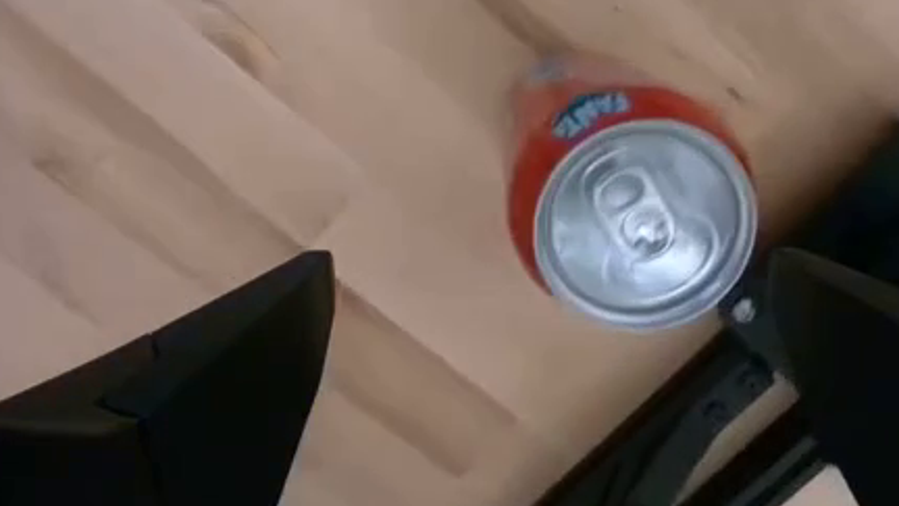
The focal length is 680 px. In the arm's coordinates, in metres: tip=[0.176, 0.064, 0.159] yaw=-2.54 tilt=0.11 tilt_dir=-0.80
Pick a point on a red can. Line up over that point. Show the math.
Red can: pixel (637, 205)
Spot straight below the gripper: (544, 185)
Offset right in the picture ≈ 0.021 m
Offset up in the picture ≈ -0.005 m
Picture right, in the arm's axes = (cos(yaw), sin(yaw)) = (cos(-2.54), sin(-2.54)) = (-0.824, -0.566)
Picture up, in the arm's axes = (-sin(yaw), cos(yaw)) = (0.566, -0.824)
Move = offset right * picture right + offset up * picture up = 0.021 * (-0.824, -0.566) + (-0.005) * (0.566, -0.824) = (-0.020, -0.008) m
New position = tip + move = (0.176, 0.064) + (-0.020, -0.008) = (0.156, 0.056) m
Length of the move = sqrt((-0.020)^2 + (-0.008)^2) = 0.022 m
Lined up before moving (within 0.02 m)? 0.022 >= 0.02, so no
